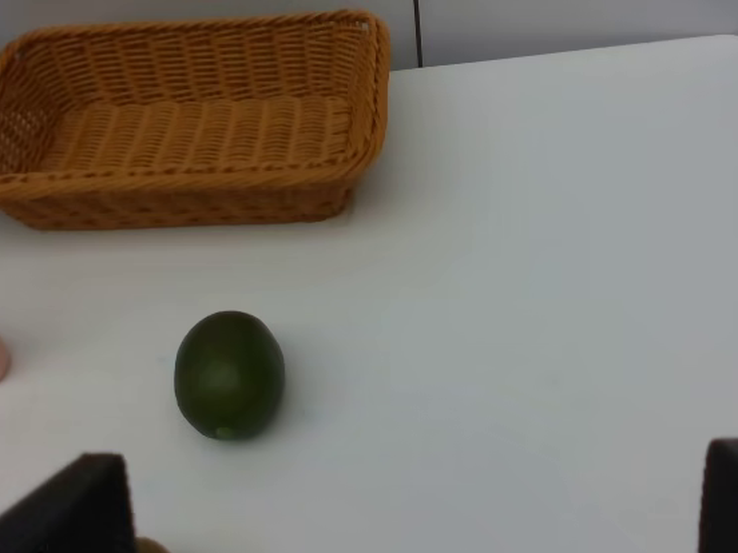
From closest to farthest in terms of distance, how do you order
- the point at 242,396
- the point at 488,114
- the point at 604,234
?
the point at 242,396 → the point at 604,234 → the point at 488,114

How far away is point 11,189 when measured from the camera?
0.501 m

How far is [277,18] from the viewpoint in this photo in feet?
1.997

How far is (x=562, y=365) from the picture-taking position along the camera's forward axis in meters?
0.448

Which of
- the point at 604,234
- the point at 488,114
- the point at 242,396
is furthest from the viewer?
the point at 488,114

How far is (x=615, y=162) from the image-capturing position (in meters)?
0.562

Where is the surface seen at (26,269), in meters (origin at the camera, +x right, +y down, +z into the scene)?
(-0.231, -0.005, 0.554)

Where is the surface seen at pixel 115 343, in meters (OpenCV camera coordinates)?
(-0.155, 0.041, 0.498)

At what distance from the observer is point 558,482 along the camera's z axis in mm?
400

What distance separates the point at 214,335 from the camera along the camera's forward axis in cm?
42.8

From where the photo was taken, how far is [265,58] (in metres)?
0.632

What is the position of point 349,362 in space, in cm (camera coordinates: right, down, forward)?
(-1.1, 5.0, 46.7)

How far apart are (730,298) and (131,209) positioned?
37.7 centimetres

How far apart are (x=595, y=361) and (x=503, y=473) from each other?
3.47 inches

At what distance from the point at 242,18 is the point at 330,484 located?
366 millimetres

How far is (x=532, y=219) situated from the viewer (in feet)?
1.743

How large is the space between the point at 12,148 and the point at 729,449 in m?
0.583

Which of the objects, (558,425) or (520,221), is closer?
(558,425)

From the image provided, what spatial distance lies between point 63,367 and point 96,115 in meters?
0.260

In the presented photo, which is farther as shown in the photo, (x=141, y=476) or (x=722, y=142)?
(x=722, y=142)

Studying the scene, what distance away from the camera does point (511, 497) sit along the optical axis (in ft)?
1.303

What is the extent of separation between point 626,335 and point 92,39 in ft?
1.469

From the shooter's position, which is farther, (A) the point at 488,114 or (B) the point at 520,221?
(A) the point at 488,114
